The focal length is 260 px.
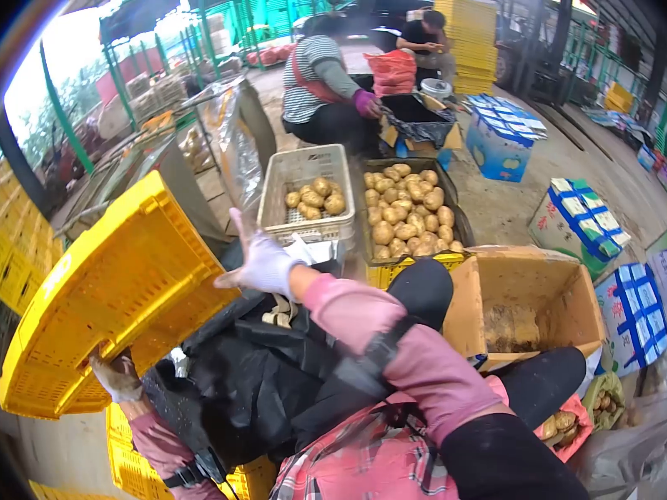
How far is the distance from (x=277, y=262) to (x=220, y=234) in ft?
1.842

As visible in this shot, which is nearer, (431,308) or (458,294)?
(431,308)

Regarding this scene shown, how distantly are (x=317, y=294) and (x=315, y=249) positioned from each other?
22.62 inches

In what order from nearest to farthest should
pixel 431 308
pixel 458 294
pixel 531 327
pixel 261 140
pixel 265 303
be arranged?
pixel 431 308, pixel 458 294, pixel 265 303, pixel 531 327, pixel 261 140

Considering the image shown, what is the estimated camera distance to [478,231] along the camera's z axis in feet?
3.666

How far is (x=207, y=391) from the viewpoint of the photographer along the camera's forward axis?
52.7cm

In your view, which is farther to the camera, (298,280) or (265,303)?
(265,303)

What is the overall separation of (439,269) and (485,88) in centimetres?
345.8

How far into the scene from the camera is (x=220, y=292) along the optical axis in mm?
516

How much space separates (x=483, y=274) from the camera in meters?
0.701

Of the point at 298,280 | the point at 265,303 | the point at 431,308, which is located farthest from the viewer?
the point at 265,303

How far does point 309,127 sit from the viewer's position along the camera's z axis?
124.9 centimetres

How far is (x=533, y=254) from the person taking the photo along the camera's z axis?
60.7 cm

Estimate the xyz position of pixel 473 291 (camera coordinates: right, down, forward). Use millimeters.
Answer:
(355, 102, 574)

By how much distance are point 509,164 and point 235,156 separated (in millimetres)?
1498

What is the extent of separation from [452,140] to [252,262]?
118.6cm

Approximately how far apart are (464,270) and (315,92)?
44.14 inches

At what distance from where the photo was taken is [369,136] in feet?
4.215

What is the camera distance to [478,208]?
3.959ft

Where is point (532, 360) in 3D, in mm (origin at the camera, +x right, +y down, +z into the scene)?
(423, 230, 384)

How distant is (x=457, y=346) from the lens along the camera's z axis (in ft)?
1.781

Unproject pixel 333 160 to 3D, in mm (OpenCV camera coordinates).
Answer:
(-5, -447, 1223)
